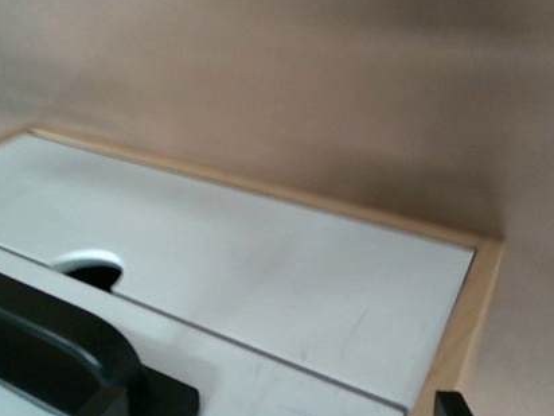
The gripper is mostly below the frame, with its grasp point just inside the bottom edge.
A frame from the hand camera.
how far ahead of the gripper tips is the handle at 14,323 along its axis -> 2.9 cm
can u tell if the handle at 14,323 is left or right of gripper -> Left
